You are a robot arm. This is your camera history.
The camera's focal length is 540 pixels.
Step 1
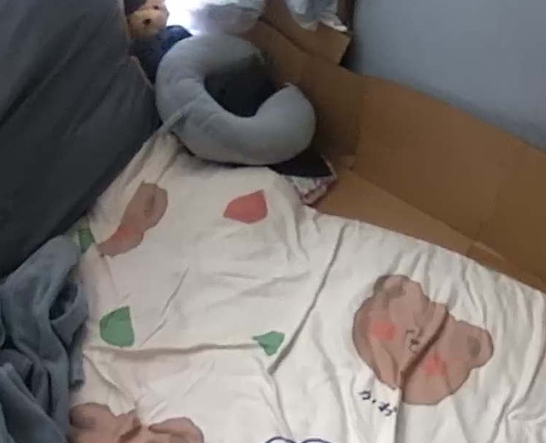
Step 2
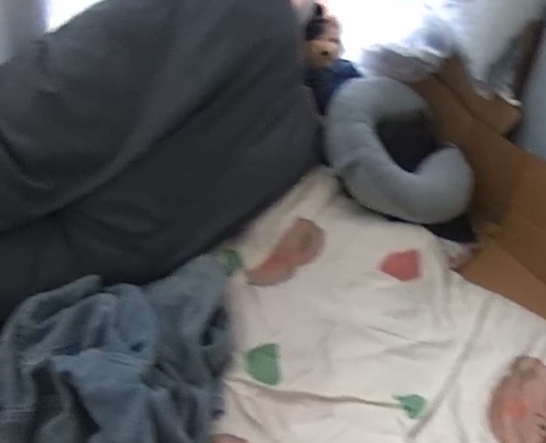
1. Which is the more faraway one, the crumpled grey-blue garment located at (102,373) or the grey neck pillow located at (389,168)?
The grey neck pillow.
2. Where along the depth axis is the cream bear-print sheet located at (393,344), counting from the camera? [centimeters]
Close to 77.6 centimetres.
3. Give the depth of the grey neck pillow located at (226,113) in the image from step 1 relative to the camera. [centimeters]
Approximately 89.2 centimetres.
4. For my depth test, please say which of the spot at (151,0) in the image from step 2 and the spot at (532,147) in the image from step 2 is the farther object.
It would be the spot at (532,147) in the image from step 2.
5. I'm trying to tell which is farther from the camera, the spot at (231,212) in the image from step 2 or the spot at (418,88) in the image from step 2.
I think the spot at (418,88) in the image from step 2.
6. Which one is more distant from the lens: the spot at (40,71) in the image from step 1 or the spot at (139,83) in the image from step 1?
The spot at (139,83) in the image from step 1 lies farther out.
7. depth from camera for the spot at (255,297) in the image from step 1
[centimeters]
It's 78.0 centimetres away.
